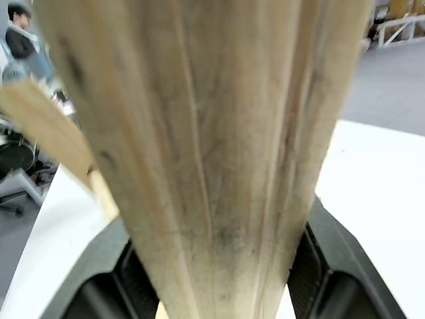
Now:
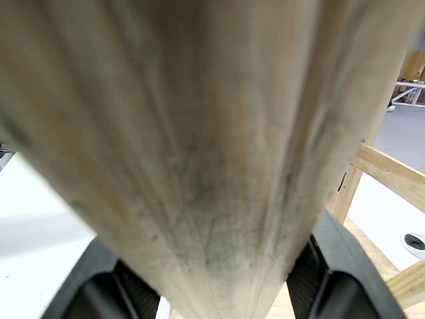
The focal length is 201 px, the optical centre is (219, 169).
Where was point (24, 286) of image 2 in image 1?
[89, 223]
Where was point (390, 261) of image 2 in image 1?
hidden
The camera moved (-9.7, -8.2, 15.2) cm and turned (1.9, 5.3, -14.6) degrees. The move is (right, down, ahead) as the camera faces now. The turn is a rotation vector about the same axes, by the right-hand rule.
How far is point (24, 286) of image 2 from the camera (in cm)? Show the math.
In image 1: (89, 223)
Lens distortion: small
Corrected for the turn = (89, 223) rotated by (-1.9, -5.3, 14.6) degrees = (49, 194)
Disparity in y = 194 − 286 = -92 px
Pixels from centre = 194 − 169 = 25 px
Depth = (focal length × move down − pixels from centre × move ahead) ÷ disparity = (201 × (-8.2) − 25 × 15.2) ÷ (-92) = (-1648.2 − 380) ÷ (-92) = -2028.2 ÷ (-92) = 22.0 cm
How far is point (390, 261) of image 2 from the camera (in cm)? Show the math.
In image 1: hidden, so can't triangulate
Depth ≈ 26.0 cm
